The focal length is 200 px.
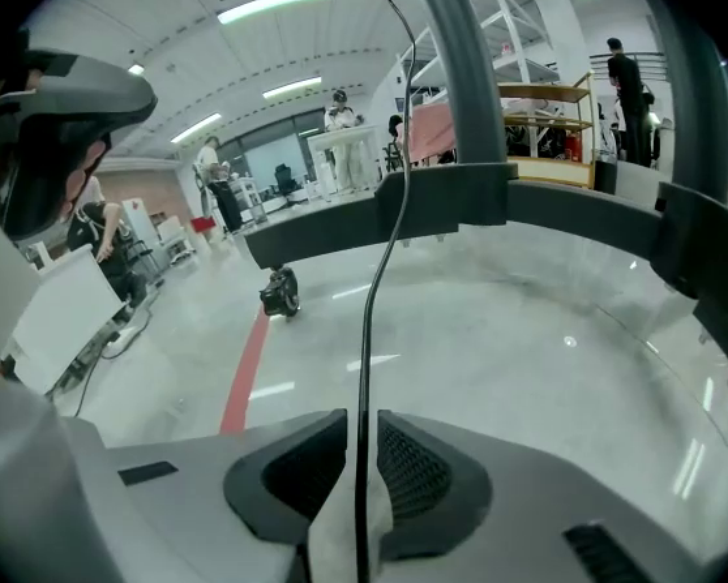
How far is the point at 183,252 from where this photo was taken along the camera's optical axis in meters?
3.018

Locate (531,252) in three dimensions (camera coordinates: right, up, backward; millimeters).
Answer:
(311, 80, -304)

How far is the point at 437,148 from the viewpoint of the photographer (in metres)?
1.306

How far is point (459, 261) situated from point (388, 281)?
13.2 cm

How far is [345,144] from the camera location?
2.318 m

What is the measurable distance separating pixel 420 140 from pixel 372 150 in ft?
5.852

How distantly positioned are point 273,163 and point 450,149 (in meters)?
5.335

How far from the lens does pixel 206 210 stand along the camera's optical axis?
2.333m

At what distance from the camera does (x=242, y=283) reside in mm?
494

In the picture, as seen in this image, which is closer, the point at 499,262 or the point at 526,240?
the point at 499,262

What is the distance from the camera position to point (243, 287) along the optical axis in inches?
18.27

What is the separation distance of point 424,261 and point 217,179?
10.933ft

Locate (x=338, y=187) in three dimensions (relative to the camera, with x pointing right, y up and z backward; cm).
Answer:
(-40.3, 168.8, -301.9)

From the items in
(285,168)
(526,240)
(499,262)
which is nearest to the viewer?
(499,262)

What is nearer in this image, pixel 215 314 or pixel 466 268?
pixel 466 268

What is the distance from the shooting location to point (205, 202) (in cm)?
227.3

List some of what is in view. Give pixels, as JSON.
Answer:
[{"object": "caster", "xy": [281, 291]}, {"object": "cable", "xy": [369, 299]}]

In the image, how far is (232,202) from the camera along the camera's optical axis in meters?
2.564
